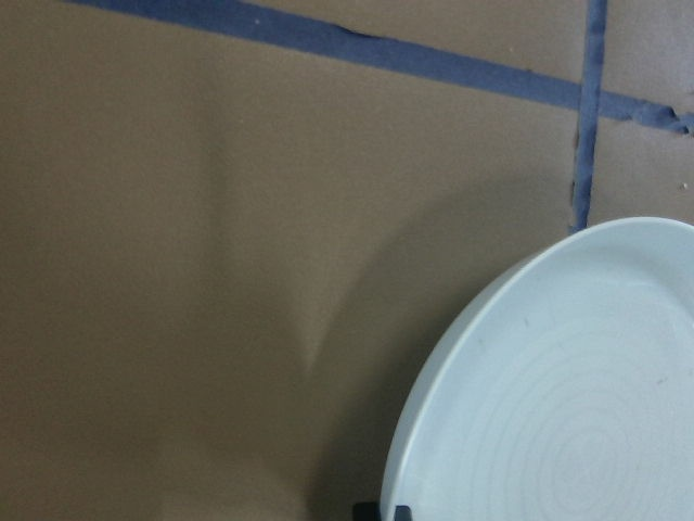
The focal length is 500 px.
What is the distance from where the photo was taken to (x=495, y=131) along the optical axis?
0.171 metres

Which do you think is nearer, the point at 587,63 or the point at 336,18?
the point at 336,18

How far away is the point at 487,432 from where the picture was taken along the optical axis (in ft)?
0.561

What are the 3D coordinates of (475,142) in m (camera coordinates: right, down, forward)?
(0.042, -0.040, 0.167)

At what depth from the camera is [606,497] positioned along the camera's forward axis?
19.8 cm

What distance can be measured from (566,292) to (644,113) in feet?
0.274

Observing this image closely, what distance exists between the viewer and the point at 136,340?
0.129 metres

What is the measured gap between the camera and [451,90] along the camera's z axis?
16.2 centimetres

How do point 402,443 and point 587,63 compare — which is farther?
point 587,63

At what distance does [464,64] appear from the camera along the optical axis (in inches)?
6.43

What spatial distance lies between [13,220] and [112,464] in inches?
2.55

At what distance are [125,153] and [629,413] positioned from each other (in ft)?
0.663

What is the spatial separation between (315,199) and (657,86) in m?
0.155

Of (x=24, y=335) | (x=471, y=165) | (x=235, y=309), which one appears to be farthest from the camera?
(x=471, y=165)

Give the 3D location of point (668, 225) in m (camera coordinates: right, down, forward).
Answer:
(0.114, -0.014, 0.179)

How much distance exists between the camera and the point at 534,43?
0.572ft

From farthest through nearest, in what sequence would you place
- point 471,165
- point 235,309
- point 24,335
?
point 471,165
point 235,309
point 24,335

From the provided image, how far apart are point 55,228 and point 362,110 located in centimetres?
8.8

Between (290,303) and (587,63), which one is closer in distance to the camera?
(290,303)

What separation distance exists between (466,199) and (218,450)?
0.358 feet

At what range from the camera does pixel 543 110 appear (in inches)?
7.03

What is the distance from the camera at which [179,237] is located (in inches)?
5.18

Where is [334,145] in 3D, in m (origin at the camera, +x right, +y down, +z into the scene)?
(-0.004, -0.034, 0.147)
